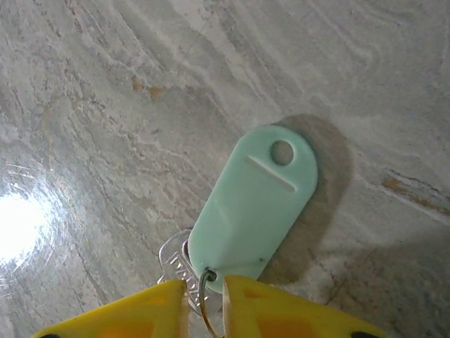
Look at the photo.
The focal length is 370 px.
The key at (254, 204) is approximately 2 cm in width.
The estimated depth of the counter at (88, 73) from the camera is 12 cm.
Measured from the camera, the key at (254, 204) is 9 cm away.
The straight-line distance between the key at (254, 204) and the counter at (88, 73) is 7 cm.
